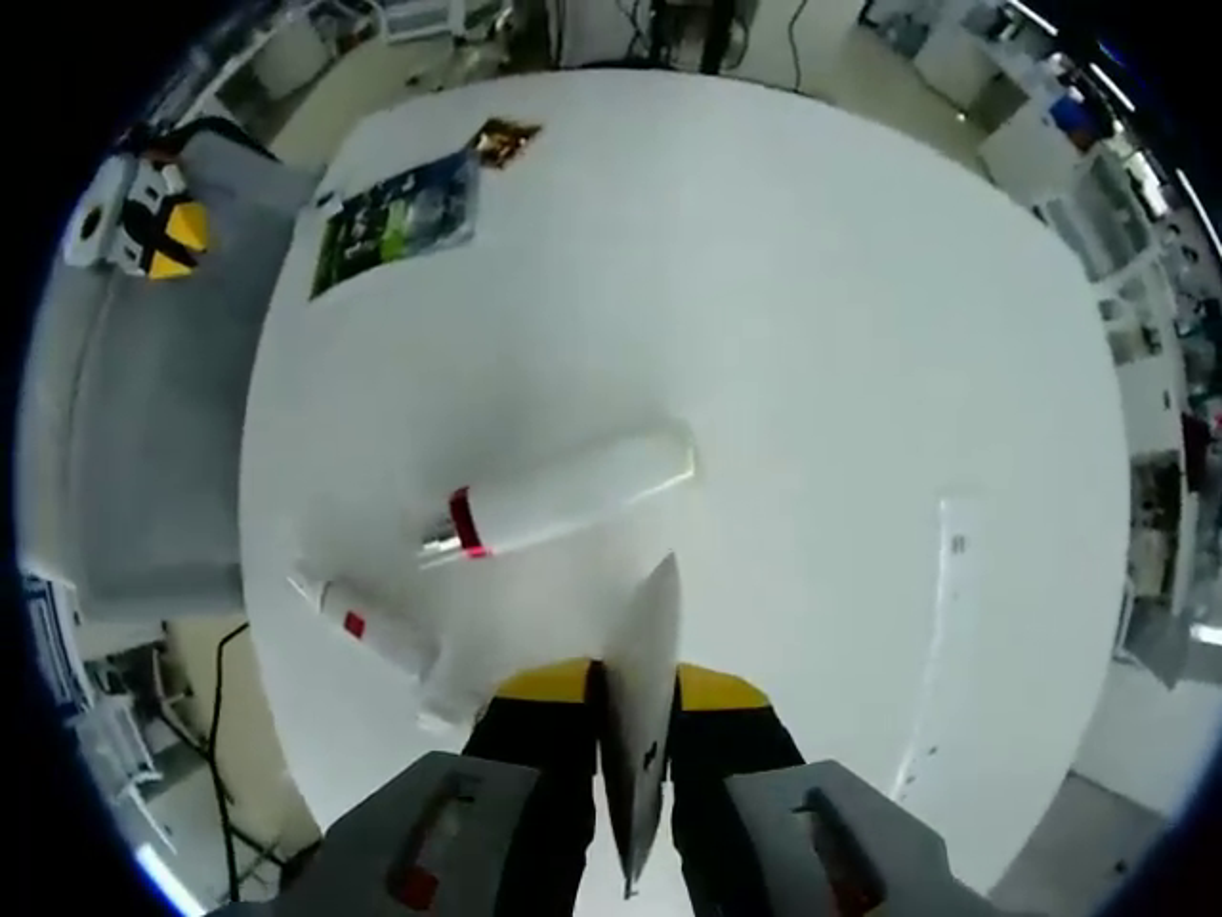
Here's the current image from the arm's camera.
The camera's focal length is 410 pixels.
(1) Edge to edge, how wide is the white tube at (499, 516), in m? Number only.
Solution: 0.037
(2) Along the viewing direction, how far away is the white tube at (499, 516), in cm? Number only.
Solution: 19.2
